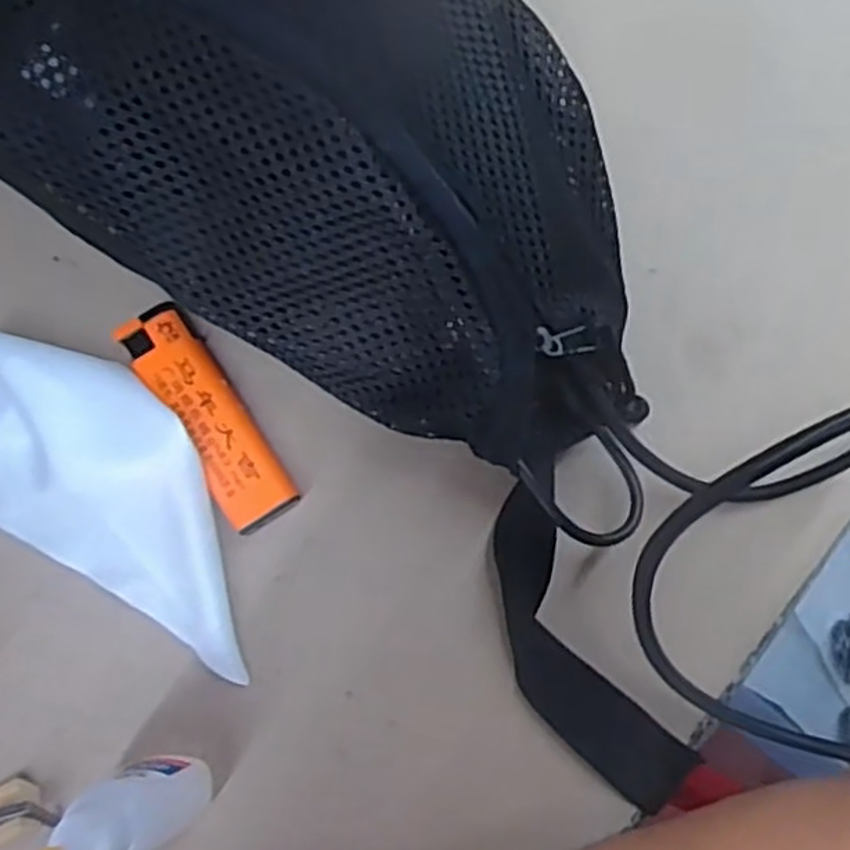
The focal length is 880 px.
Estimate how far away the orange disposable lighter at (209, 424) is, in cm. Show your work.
Opposite edges: (141, 313), (270, 517)
Actual size ≈ 8.1 cm
Size in pixels = √((270 - 141)² + (517 - 313)²) = 241 px
Distance from the camera = focal length · actual size / size in pixels = 880 · 8.1 / 241 = 29.6 cm
